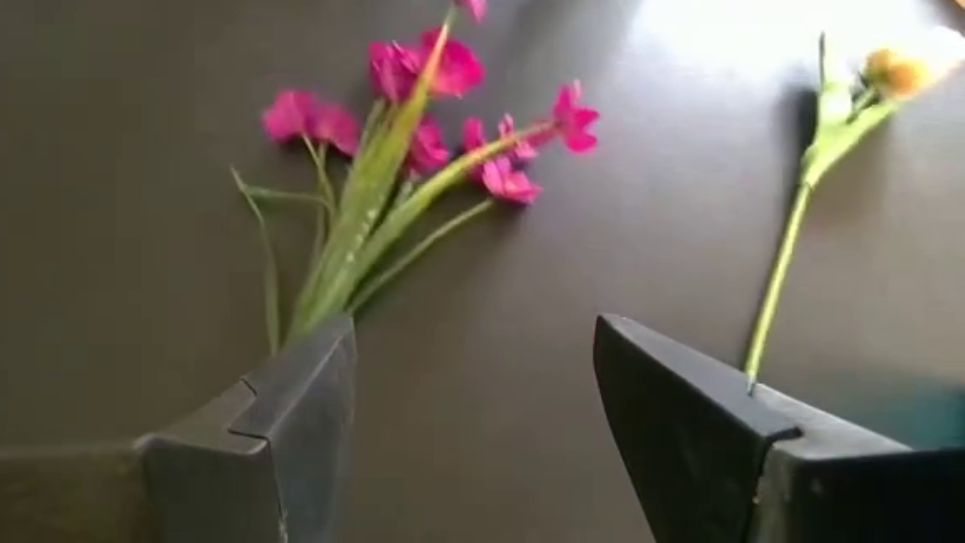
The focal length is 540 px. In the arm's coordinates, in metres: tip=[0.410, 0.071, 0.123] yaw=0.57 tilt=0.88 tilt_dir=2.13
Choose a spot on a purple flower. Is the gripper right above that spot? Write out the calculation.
Purple flower: at (572, 117)
Where the gripper would land: (465, 445)
Error right in the picture ≈ 0.062 m
Error up in the picture ≈ 0.173 m
Picture right, in the arm's axes = (cos(yaw), sin(yaw)) = (cos(0.57), sin(0.57)) = (0.842, 0.540)
Picture up, in the arm's axes = (-sin(yaw), cos(yaw)) = (-0.540, 0.842)
Move = error right * picture right + error up * picture up = 0.062 * (0.842, 0.540) + 0.173 * (-0.540, 0.842) = (-0.041, 0.179) m
Goal = tip + move = (0.410, 0.071) + (-0.041, 0.179) = (0.369, 0.250) m
Length of the move = sqrt((-0.041)^2 + 0.179^2) = 0.184 m
Lined up (within 0.02 m)? 0.184 >= 0.02, so no
